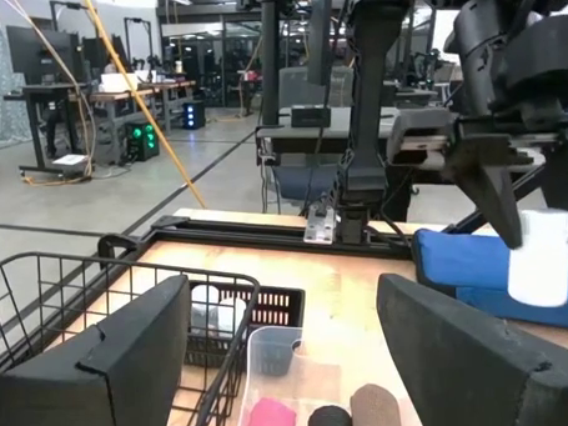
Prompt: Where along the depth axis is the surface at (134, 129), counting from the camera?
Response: Somewhere near 466.6 cm.

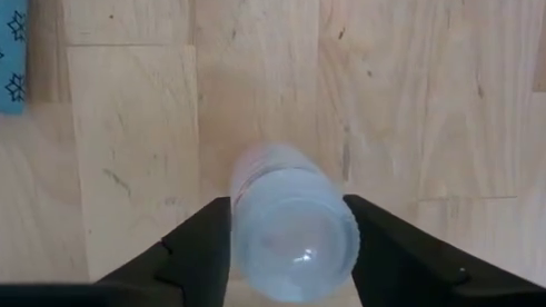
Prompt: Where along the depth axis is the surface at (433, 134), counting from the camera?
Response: Somewhere near 16.0 cm.

